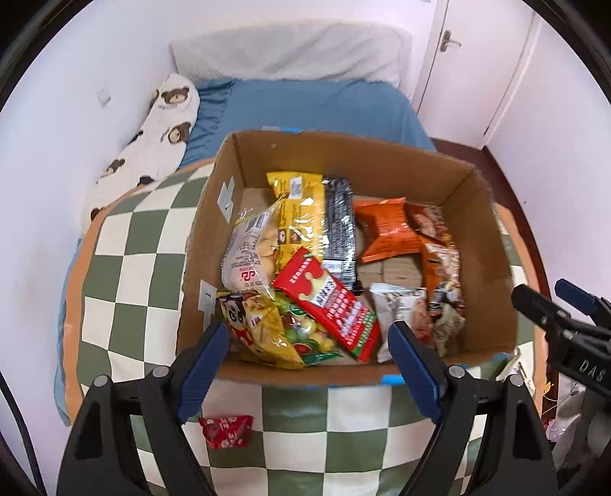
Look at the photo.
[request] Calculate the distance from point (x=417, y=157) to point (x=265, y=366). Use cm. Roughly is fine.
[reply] 30 cm
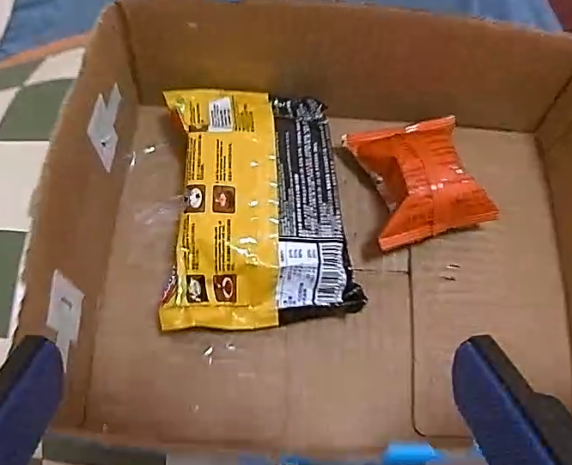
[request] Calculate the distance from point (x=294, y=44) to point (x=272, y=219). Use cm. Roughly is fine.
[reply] 11 cm
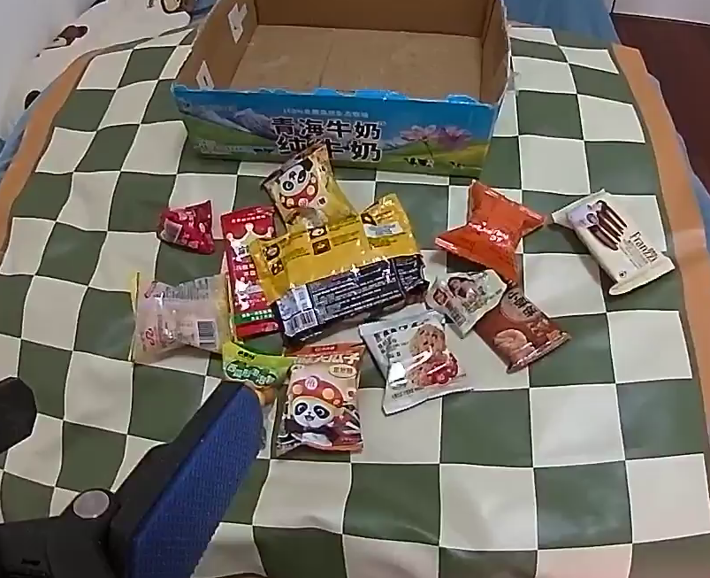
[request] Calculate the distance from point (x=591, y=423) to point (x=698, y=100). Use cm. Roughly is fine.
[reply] 179 cm
